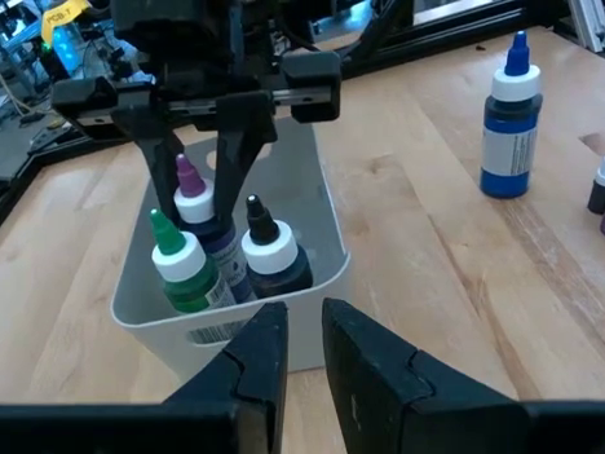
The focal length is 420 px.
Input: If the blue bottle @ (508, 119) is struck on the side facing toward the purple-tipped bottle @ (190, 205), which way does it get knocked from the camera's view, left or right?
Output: right
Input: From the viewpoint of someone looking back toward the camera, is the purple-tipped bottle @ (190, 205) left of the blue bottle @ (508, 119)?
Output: no
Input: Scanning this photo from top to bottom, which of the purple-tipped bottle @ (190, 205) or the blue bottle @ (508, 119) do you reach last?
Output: the purple-tipped bottle
